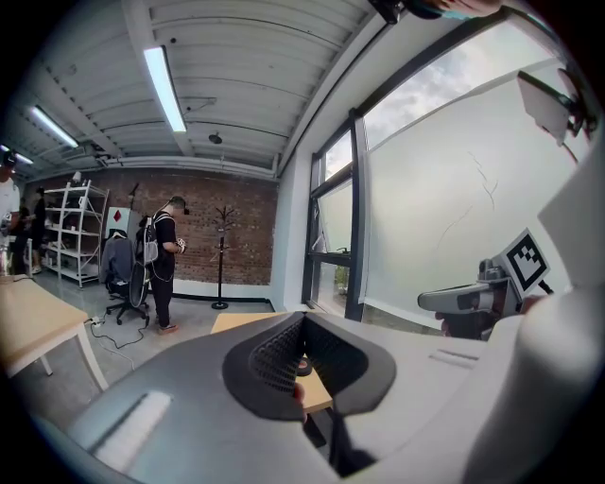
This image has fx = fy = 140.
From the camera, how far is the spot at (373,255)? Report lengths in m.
About 1.008 m from the camera.

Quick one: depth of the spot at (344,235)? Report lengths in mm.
About 1466 mm from the camera.

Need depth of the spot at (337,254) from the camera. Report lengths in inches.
About 53.1 in.

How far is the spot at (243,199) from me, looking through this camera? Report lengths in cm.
Depth: 266.5 cm.

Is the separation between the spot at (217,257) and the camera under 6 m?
yep

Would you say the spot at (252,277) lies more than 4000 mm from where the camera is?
nope

